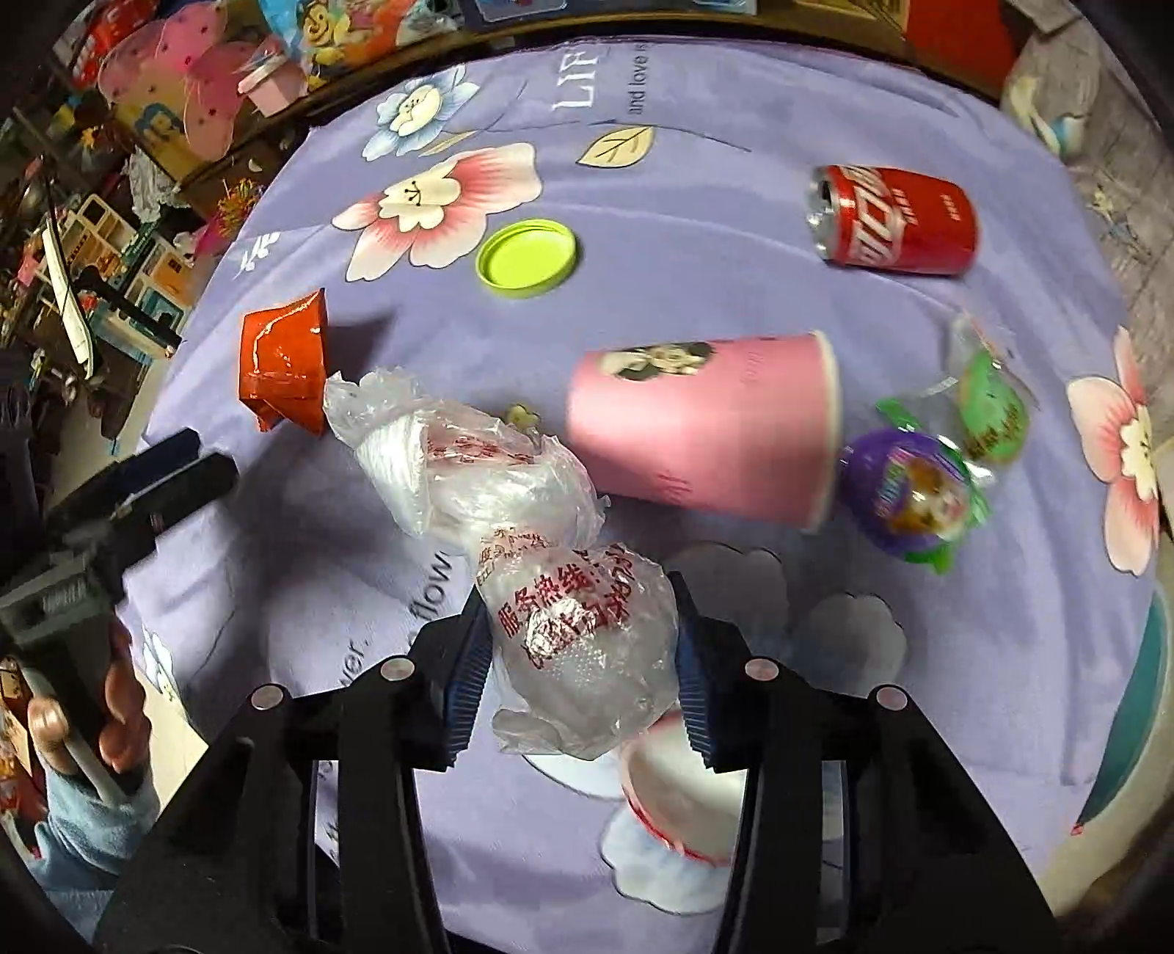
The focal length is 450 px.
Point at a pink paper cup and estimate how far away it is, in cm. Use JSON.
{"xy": [704, 425], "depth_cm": 13.2}
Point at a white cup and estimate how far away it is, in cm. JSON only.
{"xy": [676, 800], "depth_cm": 12.6}
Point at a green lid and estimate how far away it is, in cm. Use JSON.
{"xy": [525, 257], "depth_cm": 23.5}
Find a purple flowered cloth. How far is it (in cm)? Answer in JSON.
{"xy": [698, 279], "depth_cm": 21.2}
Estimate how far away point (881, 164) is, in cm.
20.5
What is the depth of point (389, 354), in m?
0.24
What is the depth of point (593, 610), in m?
0.09
